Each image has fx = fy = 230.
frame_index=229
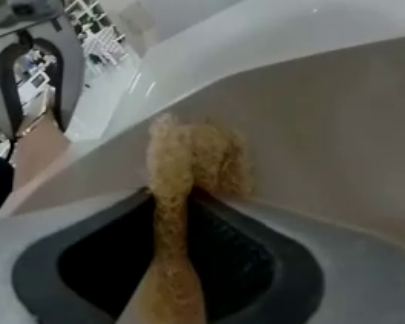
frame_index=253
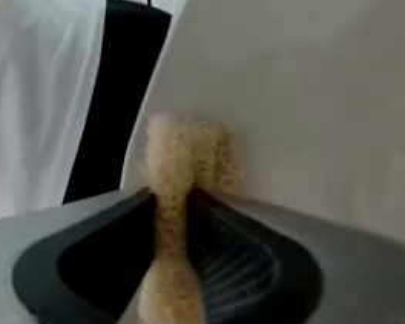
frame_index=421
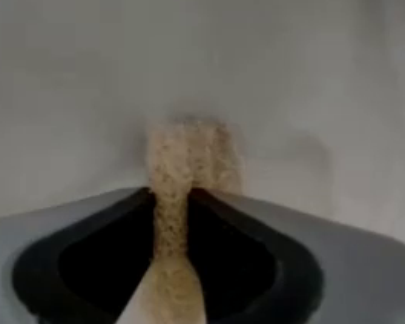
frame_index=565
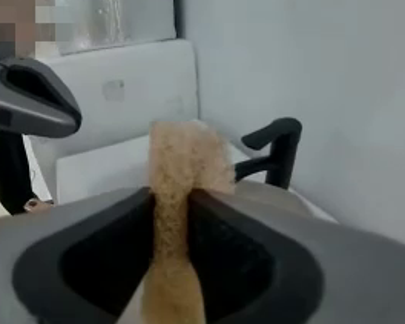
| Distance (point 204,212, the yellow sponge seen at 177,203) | 15mm. |
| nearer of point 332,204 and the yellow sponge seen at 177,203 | The yellow sponge seen at 177,203. |
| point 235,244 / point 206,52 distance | 575mm. |
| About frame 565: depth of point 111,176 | 520mm. |
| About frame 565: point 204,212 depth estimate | 105mm. |
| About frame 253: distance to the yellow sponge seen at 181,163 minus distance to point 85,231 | 42mm. |
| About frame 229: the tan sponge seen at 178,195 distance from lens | 116mm. |
